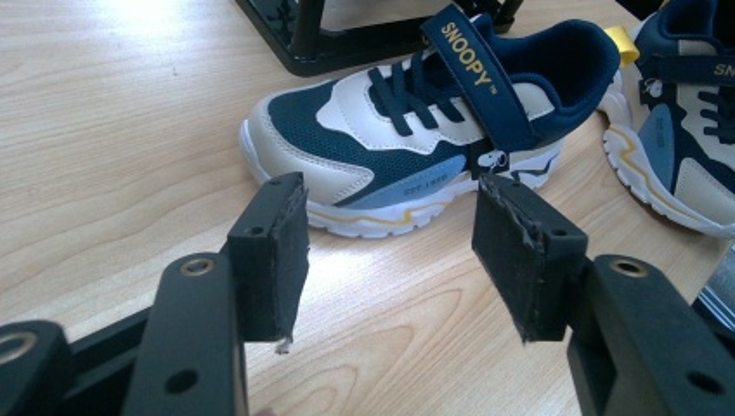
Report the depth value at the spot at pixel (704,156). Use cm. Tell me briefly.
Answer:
About 28.0 cm from the camera.
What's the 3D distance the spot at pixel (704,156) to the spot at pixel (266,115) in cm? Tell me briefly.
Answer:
Around 31.8 cm.
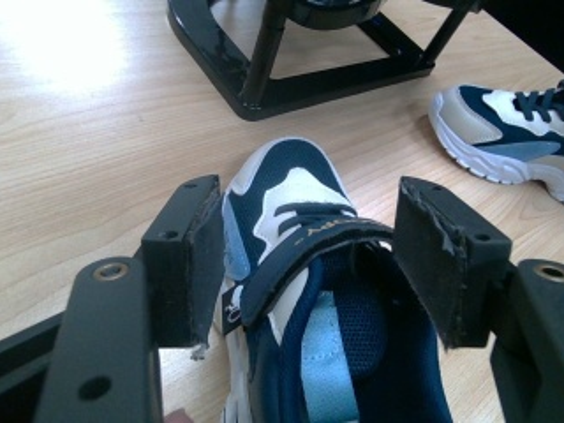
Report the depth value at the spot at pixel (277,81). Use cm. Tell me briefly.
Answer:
About 32.7 cm from the camera.
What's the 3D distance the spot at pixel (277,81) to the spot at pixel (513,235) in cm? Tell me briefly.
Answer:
Around 24.3 cm.
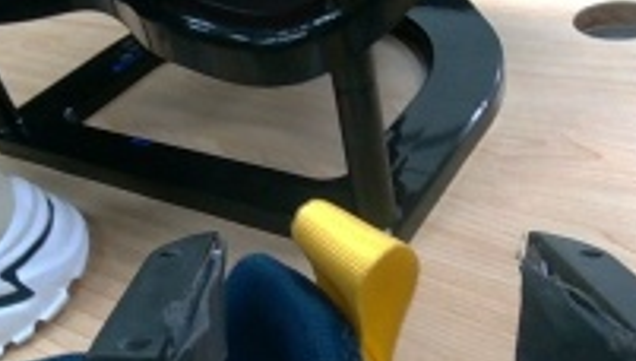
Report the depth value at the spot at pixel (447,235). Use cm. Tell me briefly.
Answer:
About 28.6 cm from the camera.
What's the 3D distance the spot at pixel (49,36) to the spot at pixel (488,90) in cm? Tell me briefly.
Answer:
Around 35.9 cm.
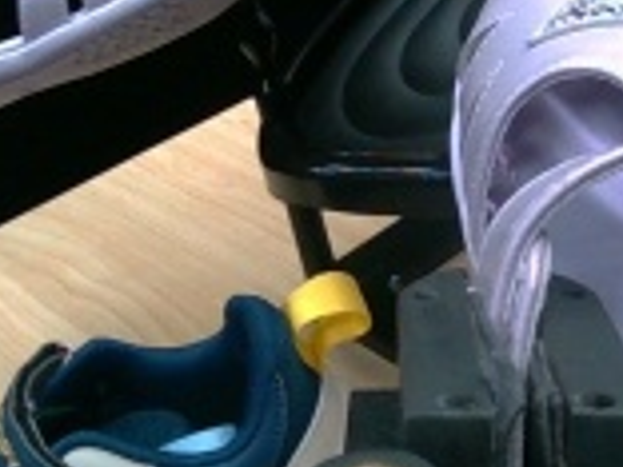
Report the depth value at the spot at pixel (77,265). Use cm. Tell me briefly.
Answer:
About 54.7 cm from the camera.
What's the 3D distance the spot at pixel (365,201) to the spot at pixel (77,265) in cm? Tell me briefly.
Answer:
Around 26.6 cm.
